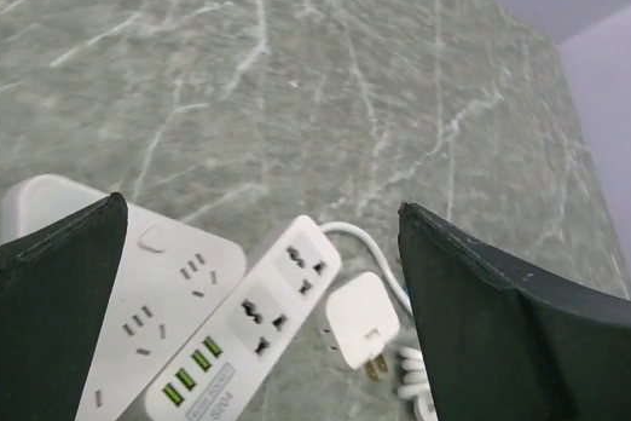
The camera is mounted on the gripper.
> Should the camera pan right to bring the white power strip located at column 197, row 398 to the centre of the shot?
no
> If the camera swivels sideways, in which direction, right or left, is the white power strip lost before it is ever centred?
right
